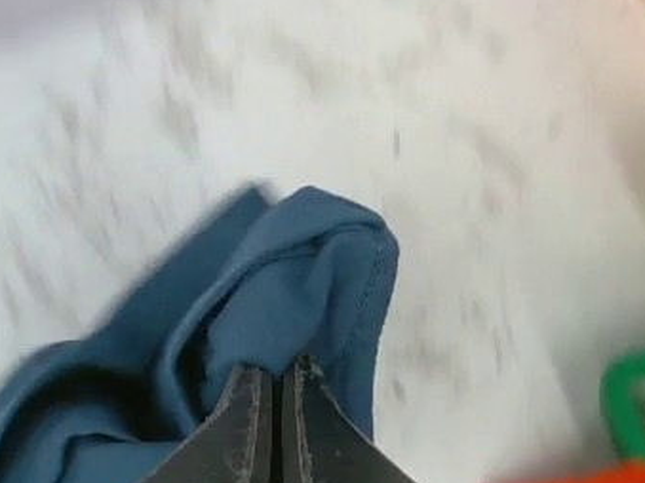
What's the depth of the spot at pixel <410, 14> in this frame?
56.9 centimeters or so.
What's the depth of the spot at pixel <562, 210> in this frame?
51.6 centimeters or so.
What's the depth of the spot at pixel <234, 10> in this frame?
57.6 centimeters or so.
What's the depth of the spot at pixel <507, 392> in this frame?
47.7 centimeters or so.
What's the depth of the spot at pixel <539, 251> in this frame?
50.6 centimeters or so.
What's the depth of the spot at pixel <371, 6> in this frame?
57.3 centimeters or so.
